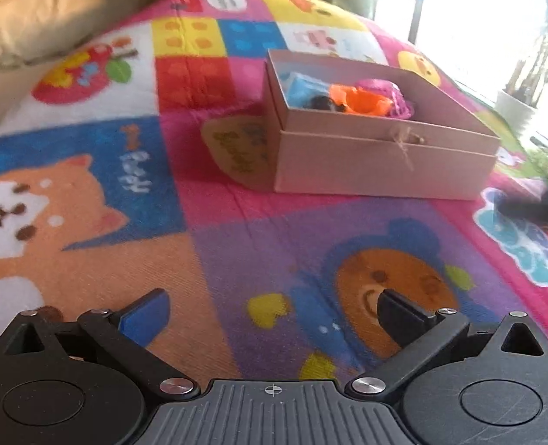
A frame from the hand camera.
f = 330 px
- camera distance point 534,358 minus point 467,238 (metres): -0.17
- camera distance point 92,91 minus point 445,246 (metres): 0.09
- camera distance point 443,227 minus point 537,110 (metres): -0.98
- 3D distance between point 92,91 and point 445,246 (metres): 0.38
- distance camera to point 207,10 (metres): 0.42
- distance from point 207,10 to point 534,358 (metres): 0.55
